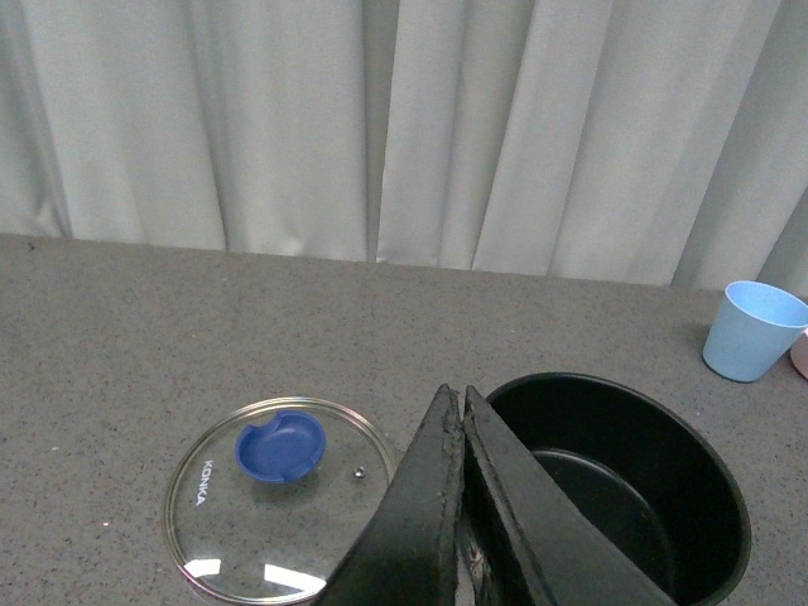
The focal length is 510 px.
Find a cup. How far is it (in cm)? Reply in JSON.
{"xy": [759, 322], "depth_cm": 47.4}
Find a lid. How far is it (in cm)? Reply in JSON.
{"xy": [254, 542], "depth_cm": 34.3}
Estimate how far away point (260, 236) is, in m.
0.65
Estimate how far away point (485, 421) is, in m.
0.09
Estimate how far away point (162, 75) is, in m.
0.53
